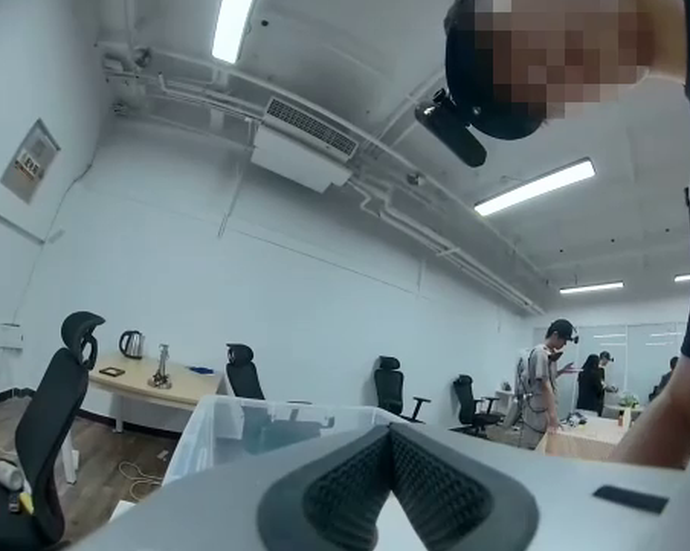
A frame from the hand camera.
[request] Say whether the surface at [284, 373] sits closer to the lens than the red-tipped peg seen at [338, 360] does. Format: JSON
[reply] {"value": null}
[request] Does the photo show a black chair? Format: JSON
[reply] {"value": true}
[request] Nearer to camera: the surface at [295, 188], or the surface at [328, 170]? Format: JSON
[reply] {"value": "surface at [328, 170]"}
